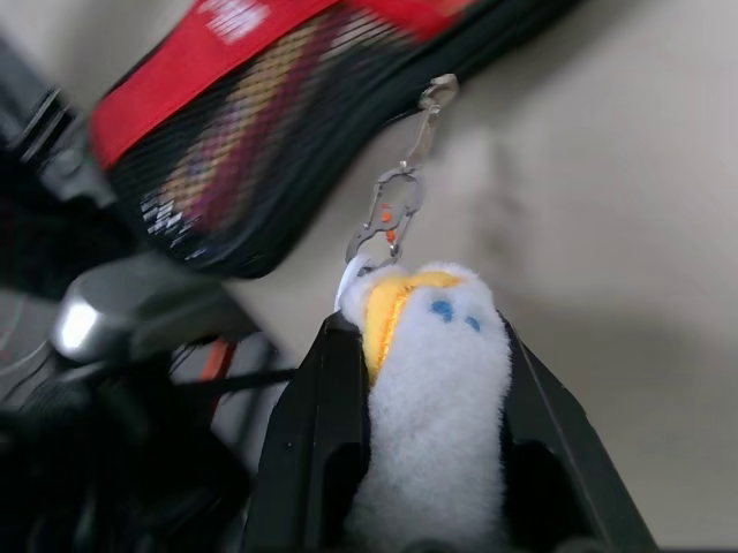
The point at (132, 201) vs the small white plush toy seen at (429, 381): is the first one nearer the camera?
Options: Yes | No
No
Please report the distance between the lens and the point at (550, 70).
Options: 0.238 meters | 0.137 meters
0.137 meters
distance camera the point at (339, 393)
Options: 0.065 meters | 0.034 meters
0.065 meters
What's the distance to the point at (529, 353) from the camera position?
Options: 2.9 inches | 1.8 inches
2.9 inches
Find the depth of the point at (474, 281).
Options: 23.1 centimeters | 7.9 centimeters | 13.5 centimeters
7.9 centimeters
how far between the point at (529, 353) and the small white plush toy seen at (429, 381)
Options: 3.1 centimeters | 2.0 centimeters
2.0 centimeters
